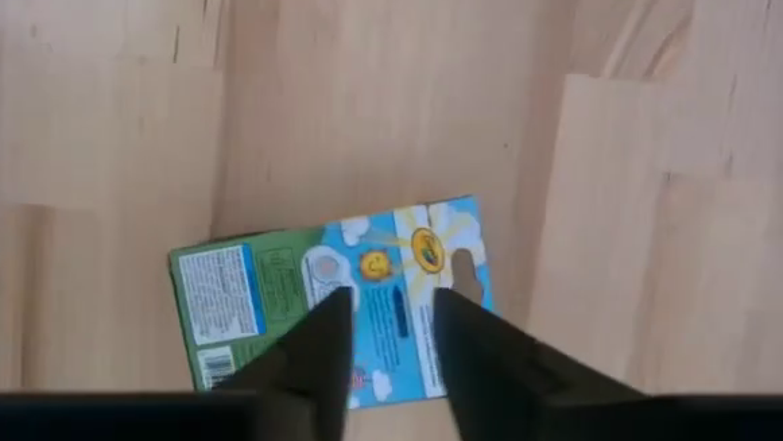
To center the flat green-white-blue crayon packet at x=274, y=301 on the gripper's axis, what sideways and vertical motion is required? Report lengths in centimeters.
3.9 cm left and 2.1 cm down
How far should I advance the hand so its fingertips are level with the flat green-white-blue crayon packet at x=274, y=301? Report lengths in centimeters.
roughly 4.3 cm
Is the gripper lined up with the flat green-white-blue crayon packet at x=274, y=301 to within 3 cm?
no
